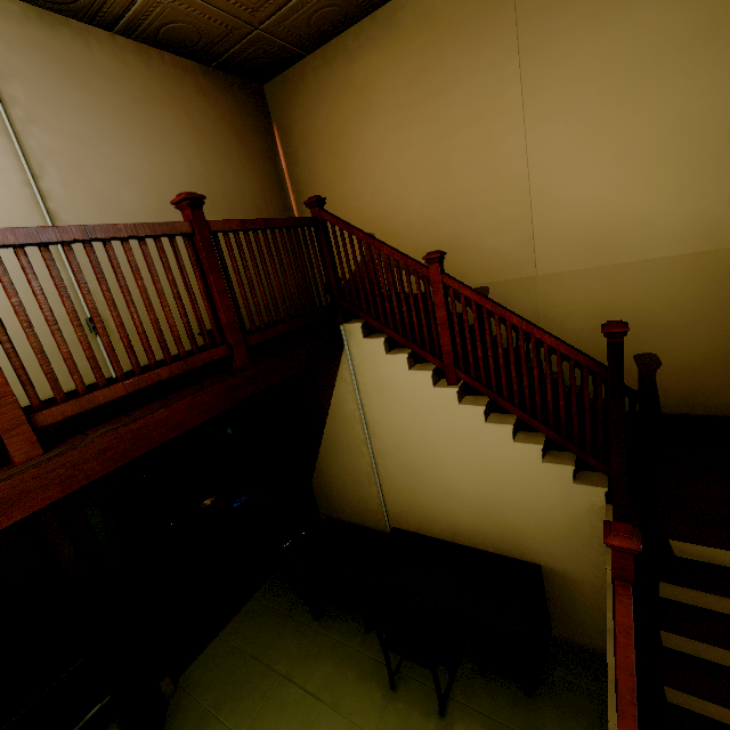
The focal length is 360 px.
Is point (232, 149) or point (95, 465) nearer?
point (95, 465)

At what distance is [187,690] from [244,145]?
226 inches

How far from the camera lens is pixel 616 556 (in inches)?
66.2

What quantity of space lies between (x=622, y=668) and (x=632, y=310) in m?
2.89

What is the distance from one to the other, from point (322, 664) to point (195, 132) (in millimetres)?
5414

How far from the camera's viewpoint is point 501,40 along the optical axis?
3193mm

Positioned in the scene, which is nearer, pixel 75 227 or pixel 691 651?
pixel 75 227

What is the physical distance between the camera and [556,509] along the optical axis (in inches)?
111

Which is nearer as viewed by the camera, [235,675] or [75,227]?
[75,227]

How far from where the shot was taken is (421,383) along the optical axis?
306 centimetres

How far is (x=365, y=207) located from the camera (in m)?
4.39

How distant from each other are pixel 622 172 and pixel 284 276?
9.69ft

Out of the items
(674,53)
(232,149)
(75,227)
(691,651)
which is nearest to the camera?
(75,227)

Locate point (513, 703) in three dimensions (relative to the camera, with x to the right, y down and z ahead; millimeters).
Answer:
(1167, 2651, 2861)

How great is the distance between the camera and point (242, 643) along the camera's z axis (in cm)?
382

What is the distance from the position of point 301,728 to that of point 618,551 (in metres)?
3.02

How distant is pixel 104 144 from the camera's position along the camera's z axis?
10.1ft

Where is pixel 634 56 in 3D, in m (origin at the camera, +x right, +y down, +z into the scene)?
(2.08, -2.37, 2.81)

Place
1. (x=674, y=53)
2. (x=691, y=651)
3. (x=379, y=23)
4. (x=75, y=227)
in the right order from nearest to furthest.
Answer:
(x=75, y=227)
(x=691, y=651)
(x=674, y=53)
(x=379, y=23)

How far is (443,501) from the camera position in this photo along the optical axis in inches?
133

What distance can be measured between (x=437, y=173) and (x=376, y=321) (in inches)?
74.3

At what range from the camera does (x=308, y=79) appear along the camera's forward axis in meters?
4.21

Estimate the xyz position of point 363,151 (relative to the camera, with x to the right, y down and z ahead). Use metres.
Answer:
(-0.02, -2.44, 4.17)
